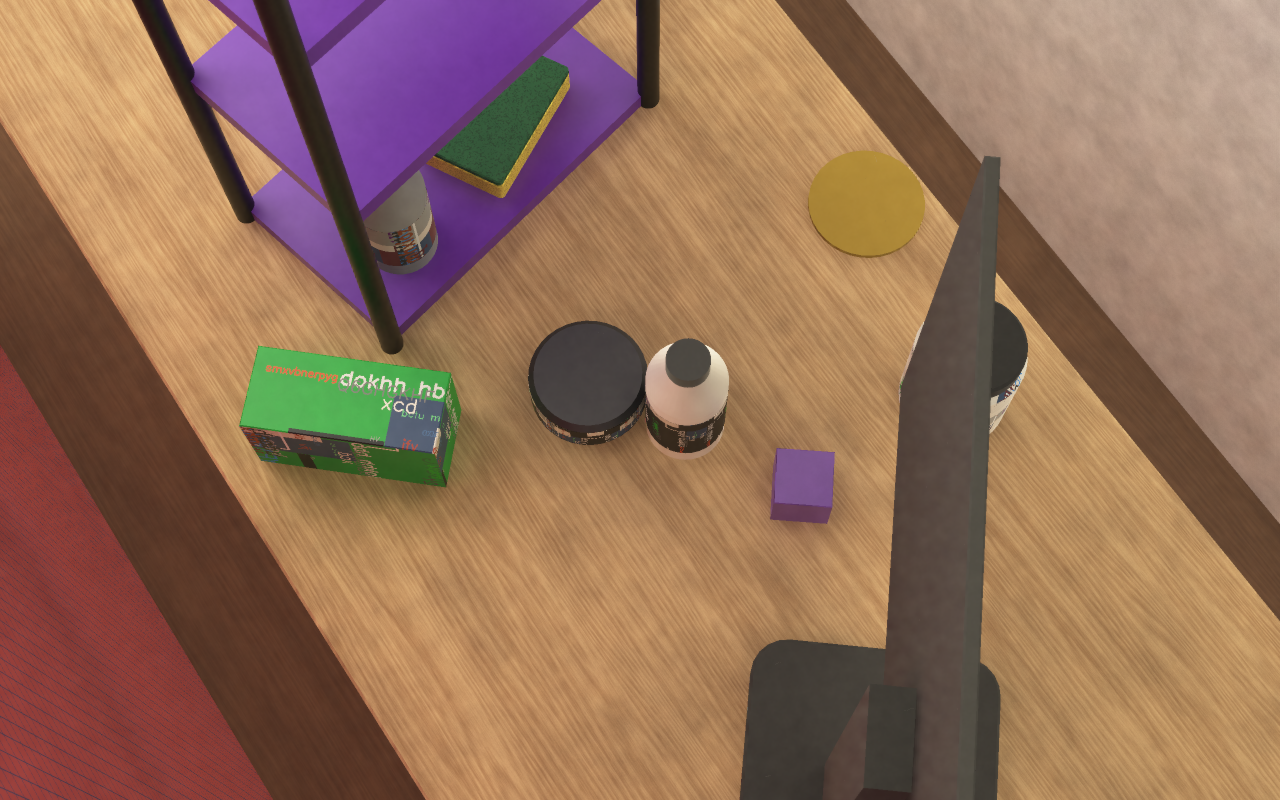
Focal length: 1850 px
the point at (193, 123) to the block at (802, 485) dist ... 0.5 metres
farther target (the block at (802, 485), the point at (59, 725)) ... the block at (802, 485)
nearer the camera, the point at (221, 492) or the box at (351, 416) ... the box at (351, 416)
point-to-point distance the bottle at (686, 399)–the box at (351, 416) ... 0.2 metres
